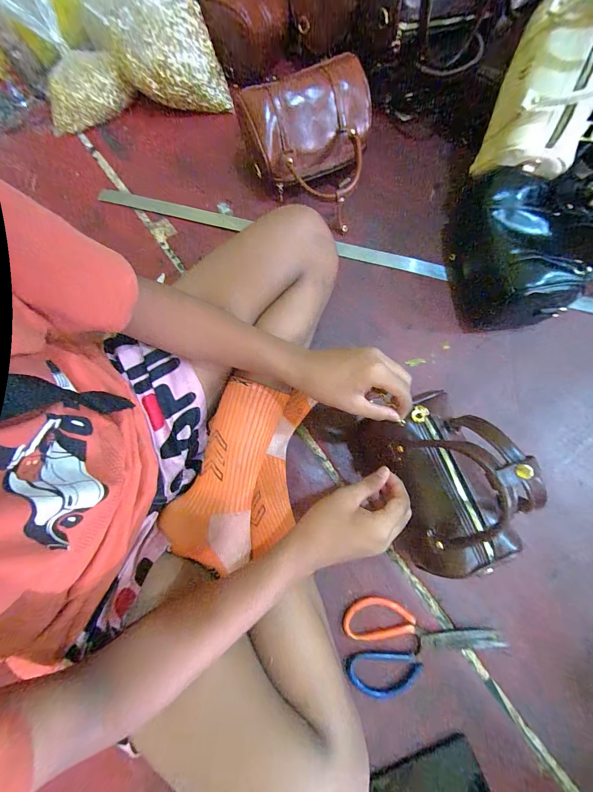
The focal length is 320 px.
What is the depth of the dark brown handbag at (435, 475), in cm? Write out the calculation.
Edge pixels: (414, 397), (504, 560)
Actual size ≈ 22.5 cm
Size in the image = sqrt((504 - 414)^2 + (560 - 397)^2) = 186 px
Distance from the camera = focal length * actual size / size in the image = 320 * 22.5 / 186 = 38.7 cm
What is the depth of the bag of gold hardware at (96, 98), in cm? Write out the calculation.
Edge pixels: (47, 93), (136, 93)
Actual size ≈ 19.3 cm
Size in the image = 136 - 47 = 89 px
Distance from the camera = focal length * actual size / size in the image = 320 * 19.3 / 89 = 69.4 cm
